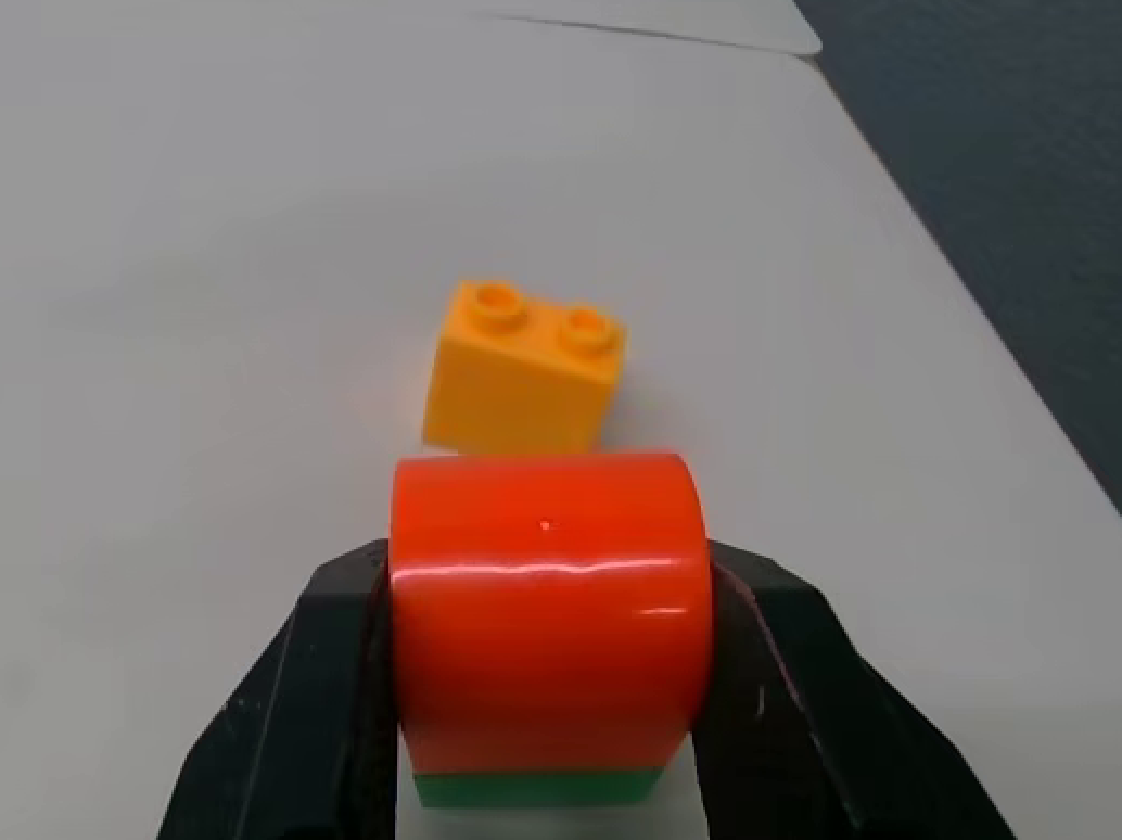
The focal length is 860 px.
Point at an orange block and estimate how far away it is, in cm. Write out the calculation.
Location: (552, 597)
Edge pixels: (394, 617), (711, 609)
Size in the image = √((711 - 394)² + (617 - 609)²) = 317 px
Actual size ≈ 3.0 cm
Distance from the camera = focal length · actual size / size in the image = 860 · 3.0 / 317 = 8.1 cm
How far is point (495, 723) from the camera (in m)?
0.085
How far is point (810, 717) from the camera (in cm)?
6.4
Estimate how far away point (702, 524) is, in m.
0.085
